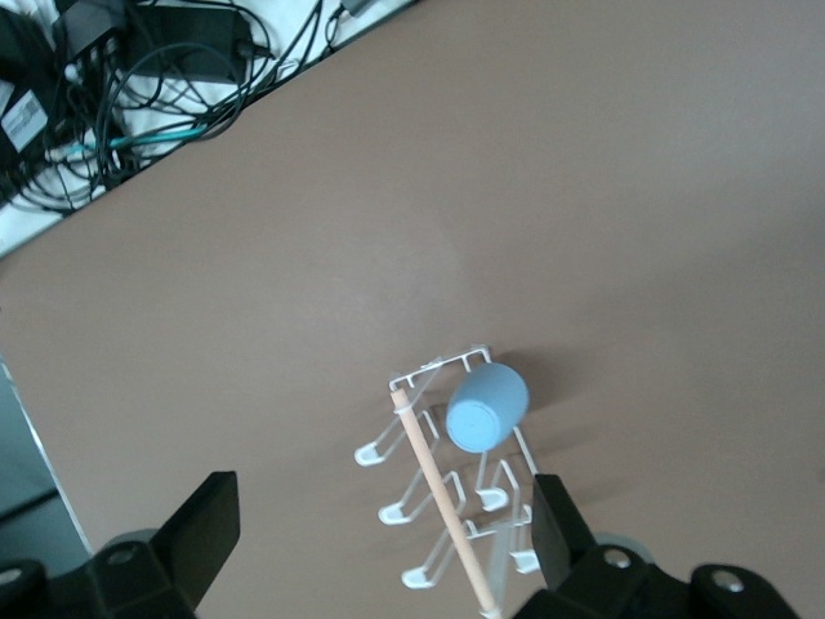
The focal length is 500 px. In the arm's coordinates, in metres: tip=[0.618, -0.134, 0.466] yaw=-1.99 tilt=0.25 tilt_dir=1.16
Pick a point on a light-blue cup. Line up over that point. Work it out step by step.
Light-blue cup: pixel (491, 400)
Where the gripper would land: (501, 331)
Offset right in the picture ~ 0.003 m
Offset up in the picture ~ -0.048 m
Picture right, in the arm's axes = (cos(yaw), sin(yaw)) = (cos(-1.99), sin(-1.99)) = (-0.407, -0.913)
Picture up, in the arm's axes = (-sin(yaw), cos(yaw)) = (0.913, -0.407)
Move = offset right * picture right + offset up * picture up = 0.003 * (-0.407, -0.913) + (-0.048) * (0.913, -0.407) = (-0.045, 0.017) m
New position = tip + move = (0.618, -0.134) + (-0.045, 0.017) = (0.573, -0.117) m
Distance to move = sqrt((-0.045)**2 + 0.017**2) = 0.048 m
Lined up already (within 0.02 m)? 0.048 >= 0.02, so no
